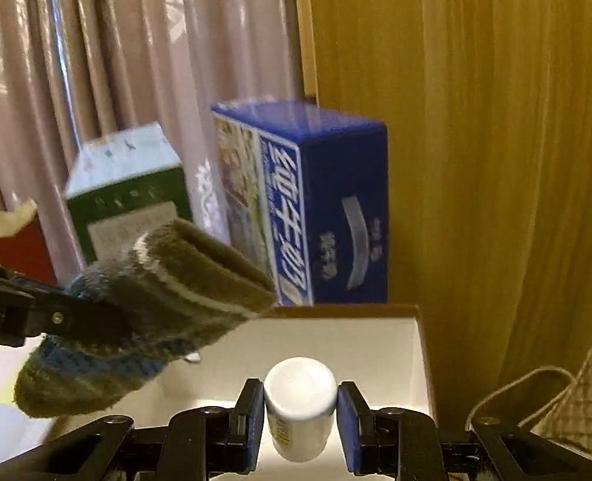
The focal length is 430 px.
Give the depth of the dark red box @ column 20, row 239 relative to the camera. (in centimeters) No need to be exact. Number only.

50

Which is closer: the spot at column 506, row 266, the spot at column 112, row 425?

spot at column 112, row 425

For this image, determine the depth of the small white bottle @ column 301, row 415. (in centimeters) No need to be exact. Number only.

12

Is the spot at column 117, row 444 at a shallower depth than the spot at column 320, row 228? True or false?

true

How much larger is the depth of the spot at column 44, row 202 than that of the spot at column 52, row 77? (in centimeters) No need to be exact. Number only.

22

Tell me if the spot at column 5, row 127 is beyond 300 centimetres from the camera. True or false?

false

Distance, the dark red box @ column 20, row 239 to the spot at column 5, row 127? (in centimeters) No need to be exact. Number only.

113

